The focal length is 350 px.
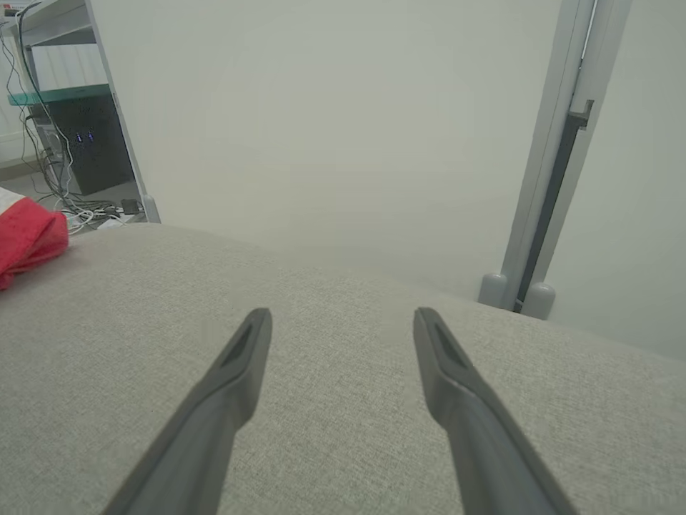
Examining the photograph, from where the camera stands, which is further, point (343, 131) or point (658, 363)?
point (343, 131)

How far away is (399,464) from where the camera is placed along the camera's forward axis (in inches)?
6.51

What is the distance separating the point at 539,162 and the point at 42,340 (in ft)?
1.990

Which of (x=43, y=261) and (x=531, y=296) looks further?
(x=531, y=296)

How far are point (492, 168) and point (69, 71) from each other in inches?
109.87

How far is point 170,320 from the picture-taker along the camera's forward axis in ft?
0.915

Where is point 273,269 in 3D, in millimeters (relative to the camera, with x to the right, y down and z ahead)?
(-74, 13, 372)

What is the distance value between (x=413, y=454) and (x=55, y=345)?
269 mm

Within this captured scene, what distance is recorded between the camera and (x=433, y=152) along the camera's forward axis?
0.582 metres

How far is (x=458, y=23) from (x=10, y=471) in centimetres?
63.5

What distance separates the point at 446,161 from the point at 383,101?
0.142 metres

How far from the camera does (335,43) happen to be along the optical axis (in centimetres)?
59.7

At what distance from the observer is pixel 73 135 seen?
163.9 centimetres

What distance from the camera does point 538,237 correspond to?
56.2 cm

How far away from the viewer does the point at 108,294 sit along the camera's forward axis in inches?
12.66

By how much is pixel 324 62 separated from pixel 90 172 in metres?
1.652

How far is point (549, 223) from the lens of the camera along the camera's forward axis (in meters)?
0.537

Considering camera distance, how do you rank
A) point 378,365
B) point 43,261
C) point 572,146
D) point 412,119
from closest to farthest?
point 378,365, point 43,261, point 572,146, point 412,119

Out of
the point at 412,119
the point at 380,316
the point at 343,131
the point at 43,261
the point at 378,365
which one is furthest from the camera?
the point at 343,131

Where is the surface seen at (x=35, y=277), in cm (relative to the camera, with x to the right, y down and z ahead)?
(-32.6, 2.1, 35.9)

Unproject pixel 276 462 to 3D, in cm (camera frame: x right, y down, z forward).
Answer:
(-3.3, 10.2, 16.7)

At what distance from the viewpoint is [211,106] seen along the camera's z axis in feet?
2.580

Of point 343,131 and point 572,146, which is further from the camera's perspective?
point 343,131
